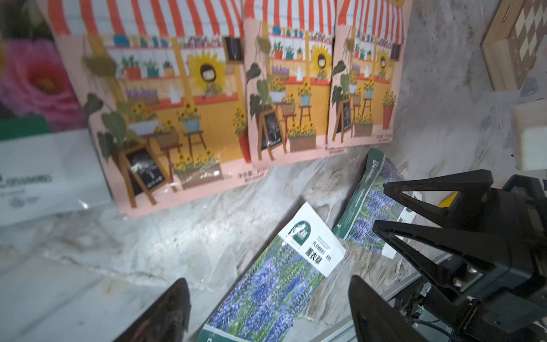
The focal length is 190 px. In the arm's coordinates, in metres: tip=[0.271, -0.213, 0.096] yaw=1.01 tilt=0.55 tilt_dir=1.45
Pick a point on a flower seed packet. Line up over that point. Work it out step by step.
Flower seed packet: at (255, 315)
Going straight down, the gripper lands at: (224, 219)
Offset right in the image ≈ 0.027 m
Offset up in the image ≈ -0.111 m
Image right, in the arm's axes = (cos(yaw), sin(yaw)) = (cos(1.01), sin(1.01)) = (0.532, 0.847)
Image up, in the arm's axes = (-sin(yaw), cos(yaw)) = (-0.847, 0.532)
Move = offset right × image right + offset up × image up = 0.027 × (0.532, 0.847) + (-0.111) × (-0.847, 0.532) = (0.108, -0.036) m
New position = tip + move = (0.271, -0.213) + (0.108, -0.036) = (0.379, -0.249) m
Length of the move = √(0.108² + (-0.036)²) = 0.114 m
Already lined up (within 0.02 m)? 0.114 ≥ 0.02, so no
